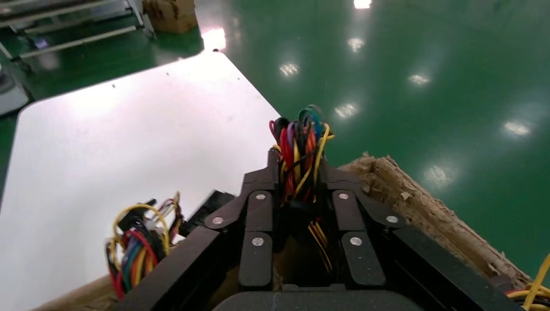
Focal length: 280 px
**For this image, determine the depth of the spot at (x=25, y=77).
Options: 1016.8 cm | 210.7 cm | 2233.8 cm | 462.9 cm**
210.7 cm

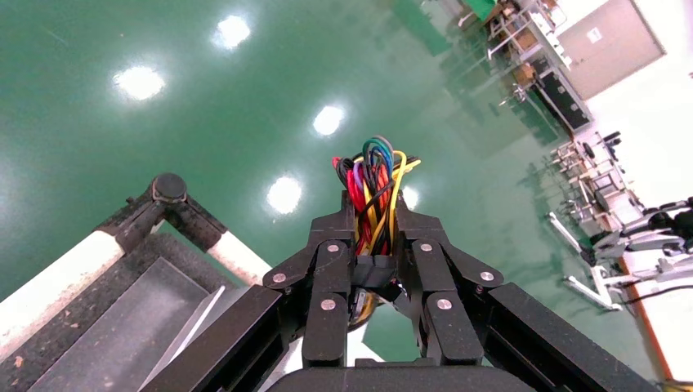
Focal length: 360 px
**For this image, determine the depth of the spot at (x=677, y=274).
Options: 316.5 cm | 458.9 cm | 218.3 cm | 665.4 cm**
316.5 cm

